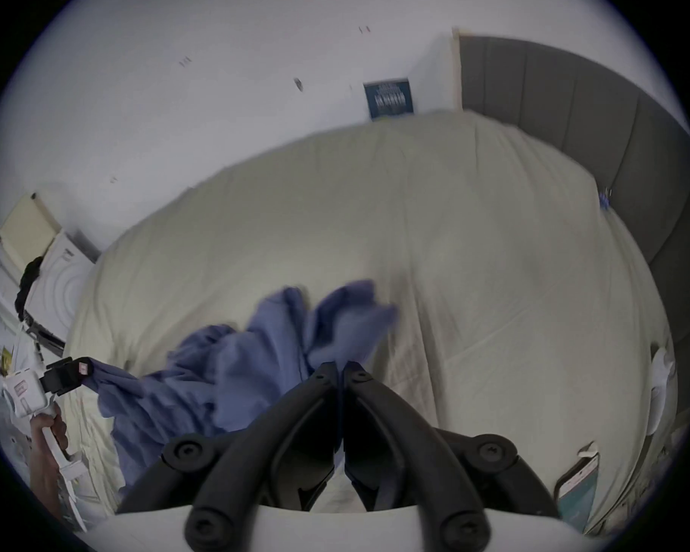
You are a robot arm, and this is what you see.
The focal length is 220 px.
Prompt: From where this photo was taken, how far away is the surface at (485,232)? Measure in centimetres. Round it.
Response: 24 cm.

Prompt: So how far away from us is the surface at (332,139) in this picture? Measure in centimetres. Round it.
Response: 55 cm.

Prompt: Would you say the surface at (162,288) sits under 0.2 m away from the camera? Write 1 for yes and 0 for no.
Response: 0

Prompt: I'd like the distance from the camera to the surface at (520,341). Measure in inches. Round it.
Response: 7 in.

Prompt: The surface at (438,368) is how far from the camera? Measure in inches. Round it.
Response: 7 in.

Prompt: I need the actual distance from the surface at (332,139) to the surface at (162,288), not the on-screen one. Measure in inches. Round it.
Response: 23 in.

